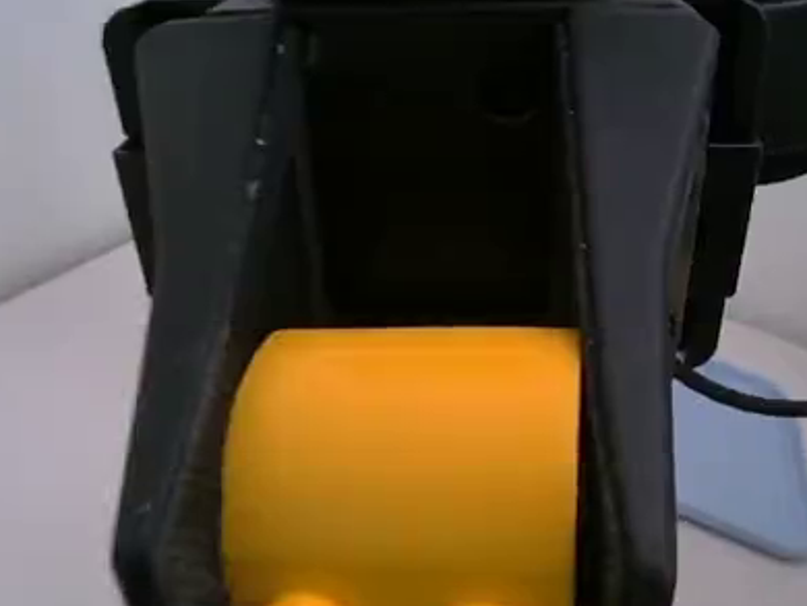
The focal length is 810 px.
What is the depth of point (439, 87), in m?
0.113
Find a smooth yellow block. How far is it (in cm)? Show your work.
Location: (404, 478)
Endpoints: (230, 604), (574, 604)
Apparent size = 574 - 230 = 344 px
Real size: about 2.9 cm
Distance from the camera = focal length * real size / apparent size = 810 * 2.9 / 344 = 6.8 cm
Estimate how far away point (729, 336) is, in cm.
87.0
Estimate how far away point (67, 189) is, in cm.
58.9
